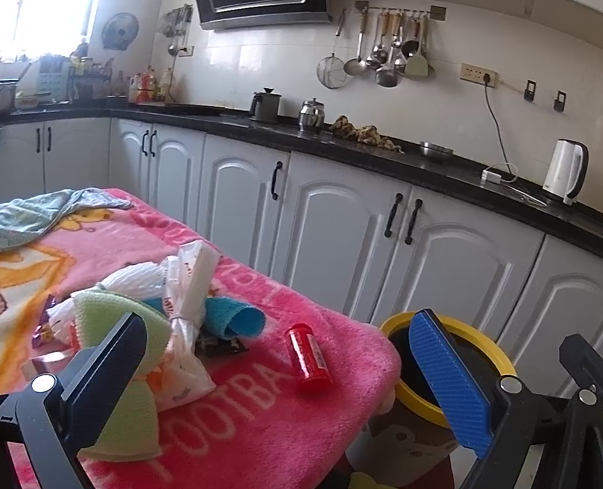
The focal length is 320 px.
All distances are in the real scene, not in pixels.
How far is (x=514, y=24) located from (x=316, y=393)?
1.514m

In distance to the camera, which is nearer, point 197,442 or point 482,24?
point 197,442

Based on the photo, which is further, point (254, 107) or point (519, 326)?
point (254, 107)

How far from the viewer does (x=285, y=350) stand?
36.6cm

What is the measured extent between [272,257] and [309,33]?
114.9cm

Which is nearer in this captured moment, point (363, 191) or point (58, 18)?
point (363, 191)

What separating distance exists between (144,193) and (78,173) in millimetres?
464

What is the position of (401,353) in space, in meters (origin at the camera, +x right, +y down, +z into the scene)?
(0.195, 0.209, 0.577)

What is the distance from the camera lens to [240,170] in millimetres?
1118

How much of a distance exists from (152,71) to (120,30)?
45.6 centimetres

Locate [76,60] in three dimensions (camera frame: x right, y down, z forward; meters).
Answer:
(-1.488, -1.230, 1.506)

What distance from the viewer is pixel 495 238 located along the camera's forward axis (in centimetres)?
73.2

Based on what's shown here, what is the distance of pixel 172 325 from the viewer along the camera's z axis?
0.280 m

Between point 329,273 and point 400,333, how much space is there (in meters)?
0.492

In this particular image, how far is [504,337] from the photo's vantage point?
76.9 centimetres

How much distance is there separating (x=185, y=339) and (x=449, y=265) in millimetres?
750

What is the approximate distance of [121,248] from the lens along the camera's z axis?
0.491m

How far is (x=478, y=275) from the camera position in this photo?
78.2 centimetres

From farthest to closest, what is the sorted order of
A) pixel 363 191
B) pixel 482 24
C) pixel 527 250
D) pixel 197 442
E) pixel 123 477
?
pixel 482 24 → pixel 363 191 → pixel 527 250 → pixel 197 442 → pixel 123 477

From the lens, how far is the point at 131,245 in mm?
511

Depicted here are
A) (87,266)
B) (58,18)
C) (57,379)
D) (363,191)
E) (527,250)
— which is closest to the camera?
(57,379)

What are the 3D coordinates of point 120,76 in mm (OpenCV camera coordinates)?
(-1278, -1206, 1811)

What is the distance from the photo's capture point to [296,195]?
3.356 ft
